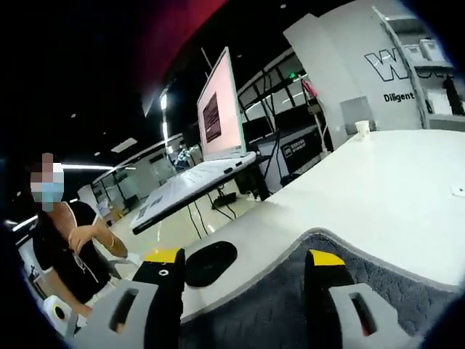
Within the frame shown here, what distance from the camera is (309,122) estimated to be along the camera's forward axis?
2.330 m

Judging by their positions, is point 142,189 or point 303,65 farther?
point 142,189

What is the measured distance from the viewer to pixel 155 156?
4991 millimetres

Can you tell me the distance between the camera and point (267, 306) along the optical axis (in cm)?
12.2

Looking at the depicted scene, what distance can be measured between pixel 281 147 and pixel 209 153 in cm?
154.6

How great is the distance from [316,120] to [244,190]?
65.02 inches

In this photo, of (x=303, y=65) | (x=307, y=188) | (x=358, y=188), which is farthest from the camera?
(x=303, y=65)

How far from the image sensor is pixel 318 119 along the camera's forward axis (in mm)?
2049

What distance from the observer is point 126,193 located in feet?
14.962

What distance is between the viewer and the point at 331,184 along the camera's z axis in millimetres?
314

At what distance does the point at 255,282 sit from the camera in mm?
147

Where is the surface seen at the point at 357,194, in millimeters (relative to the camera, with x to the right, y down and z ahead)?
(225, 25, 235)

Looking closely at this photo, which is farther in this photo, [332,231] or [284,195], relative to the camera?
[284,195]

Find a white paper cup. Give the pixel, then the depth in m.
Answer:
(362, 128), 0.483 m

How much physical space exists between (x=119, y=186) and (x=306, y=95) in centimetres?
622.6

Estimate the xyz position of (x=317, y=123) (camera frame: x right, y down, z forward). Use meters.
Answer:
(1.195, -0.915, 2.075)

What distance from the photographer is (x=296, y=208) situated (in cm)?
29.4

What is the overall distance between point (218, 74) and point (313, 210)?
34.9cm
